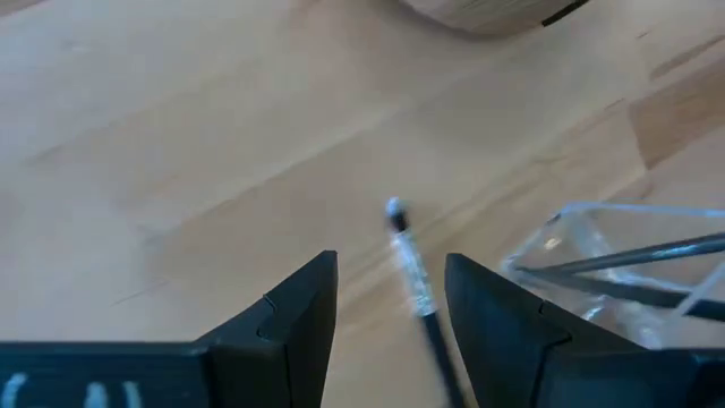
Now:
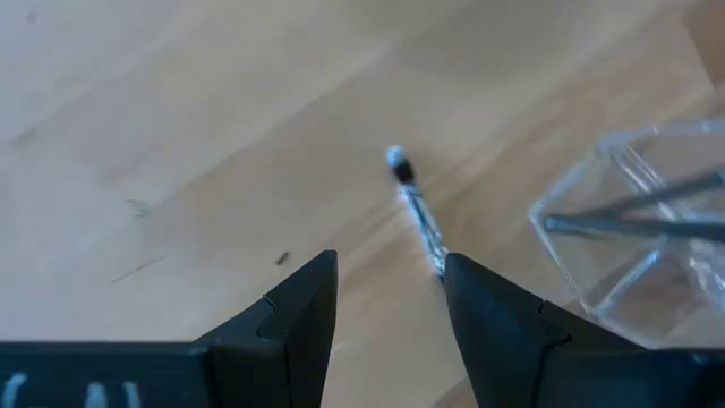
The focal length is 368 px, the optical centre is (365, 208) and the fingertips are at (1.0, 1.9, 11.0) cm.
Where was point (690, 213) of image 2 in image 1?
[628, 276]
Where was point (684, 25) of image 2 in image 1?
[629, 119]
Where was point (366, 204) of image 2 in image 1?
[363, 247]
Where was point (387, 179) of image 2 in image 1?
[383, 226]
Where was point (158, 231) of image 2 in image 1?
[161, 258]
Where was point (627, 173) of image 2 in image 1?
[581, 238]
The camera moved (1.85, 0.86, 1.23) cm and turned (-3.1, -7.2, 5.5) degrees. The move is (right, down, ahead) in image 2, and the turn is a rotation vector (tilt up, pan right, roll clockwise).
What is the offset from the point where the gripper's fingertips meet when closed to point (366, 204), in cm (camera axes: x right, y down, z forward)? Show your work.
Match in image 1: (363, 247)
Lens distortion: small
Without the rotation = (363, 247) rotated by (3.1, 7.2, -5.5) degrees = (412, 225)
Parallax in x = 412 − 366 = 46 px
Pixels from centre = 412 − 365 = 47 px
Depth = (focal length × move right − pixels from centre × move ahead) / parallax = (368 × 1.85 − 47 × 1.23) / 46 = (680.8 − 57.81) / 46 = 622.99 / 46 = 13.5 cm
Right of the camera = (x − centre x) × depth / focal length = (366 − 365) × 13.5 / 368 = 0.0 cm
Down from the camera = (y − centre y) × depth / focal length = (204 − 208) × 13.5 / 368 = -0.1 cm
Offset = (right, down, depth) − fingertips = (0.0, -0.1, 13.5) − (1.0, 1.9, 11.0) = (-1.0, -2.0, 2.5) cm
If I closed now, would that point be between the fingertips? no
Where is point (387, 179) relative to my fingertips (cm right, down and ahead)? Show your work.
Match in image 1: (383, 226)
Lens distortion: small
Without the rotation = (383, 226) rotated by (3.1, 7.2, -5.5) degrees = (430, 202)
Parallax in x = 430 − 387 = 43 px
Pixels from centre = 430 − 365 = 65 px
Depth = (focal length × move right − pixels from centre × move ahead) / parallax = (368 × 1.85 − 65 × 1.23) / 43 = (680.8 − 79.95) / 43 = 600.85 / 43 = 14.0 cm
Right of the camera = (x − centre x) × depth / focal length = (387 − 365) × 14.0 / 368 = 0.8 cm
Down from the camera = (y − centre y) × depth / focal length = (179 − 208) × 14.0 / 368 = -1.1 cm
Offset = (right, down, depth) − fingertips = (0.8, -1.1, 14.0) − (1.0, 1.9, 11.0) = (-0.2, -3.0, 3.0) cm
If I closed now, would that point be between the fingertips? no
